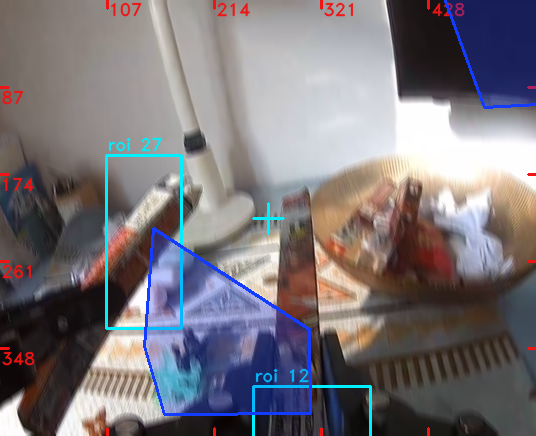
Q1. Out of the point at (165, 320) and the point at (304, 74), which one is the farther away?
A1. the point at (304, 74)

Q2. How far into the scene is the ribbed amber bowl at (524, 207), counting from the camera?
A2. 26.2cm

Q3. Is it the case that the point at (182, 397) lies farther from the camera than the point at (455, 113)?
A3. nope

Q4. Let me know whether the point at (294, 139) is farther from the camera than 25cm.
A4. yep

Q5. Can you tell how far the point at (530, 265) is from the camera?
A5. 18.9cm

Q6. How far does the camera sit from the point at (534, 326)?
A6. 19.1cm

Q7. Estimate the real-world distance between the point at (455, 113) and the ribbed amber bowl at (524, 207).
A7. 25.9cm

